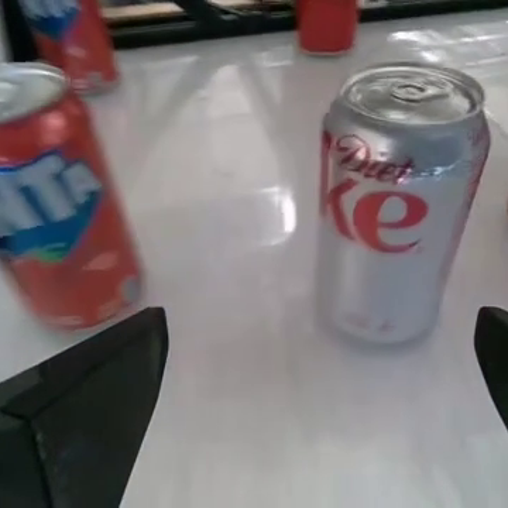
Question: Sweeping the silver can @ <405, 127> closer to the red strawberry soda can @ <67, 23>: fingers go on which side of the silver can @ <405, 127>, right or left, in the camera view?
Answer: Right

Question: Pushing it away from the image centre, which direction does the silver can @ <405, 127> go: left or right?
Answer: Right

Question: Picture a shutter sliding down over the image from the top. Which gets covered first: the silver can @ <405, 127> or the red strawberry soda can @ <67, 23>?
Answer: The red strawberry soda can

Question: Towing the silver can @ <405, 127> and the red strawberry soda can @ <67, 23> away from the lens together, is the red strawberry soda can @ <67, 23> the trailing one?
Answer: No

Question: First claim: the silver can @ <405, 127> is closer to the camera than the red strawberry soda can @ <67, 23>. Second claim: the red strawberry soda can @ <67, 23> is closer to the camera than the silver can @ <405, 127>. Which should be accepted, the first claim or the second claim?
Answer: The first claim

